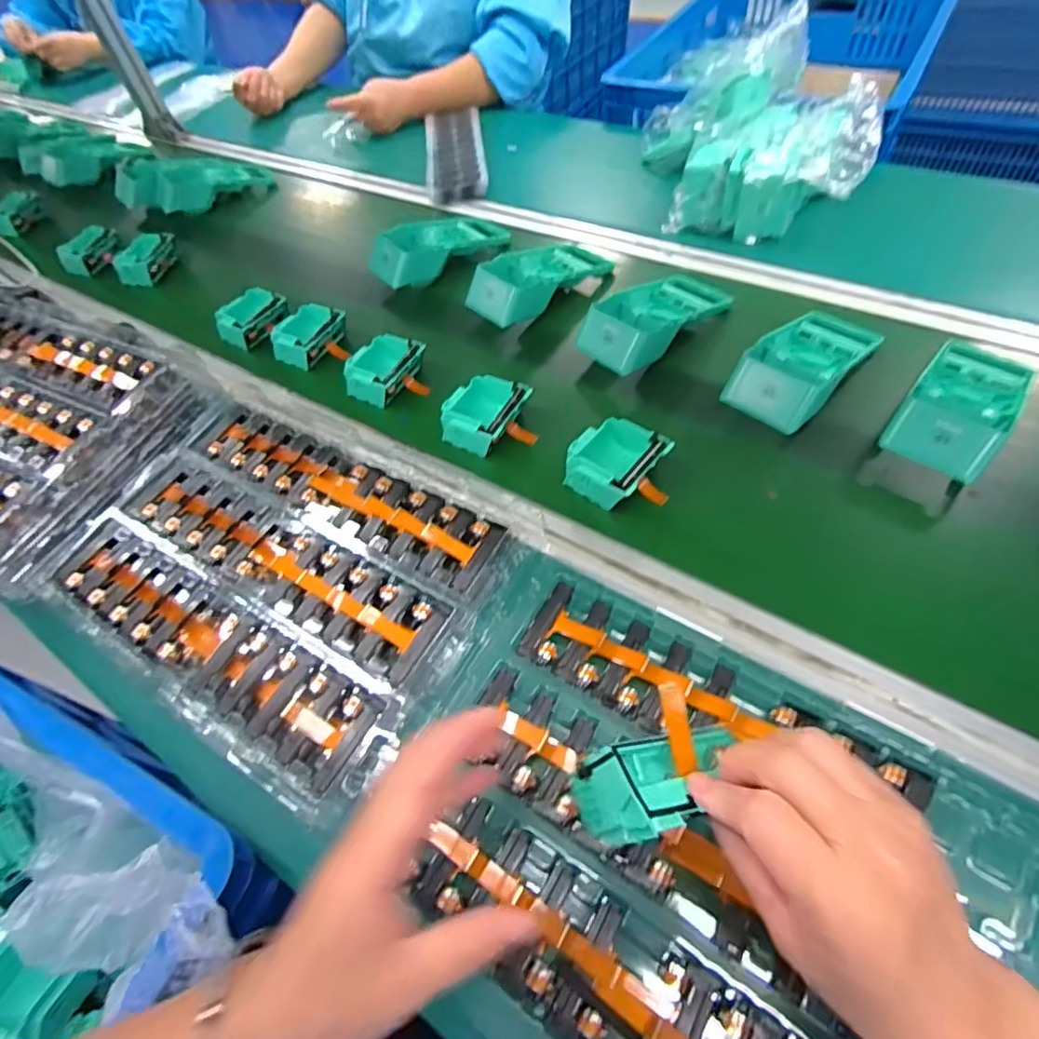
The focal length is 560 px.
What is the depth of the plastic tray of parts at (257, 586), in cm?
47.6
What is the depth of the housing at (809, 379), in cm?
56.4
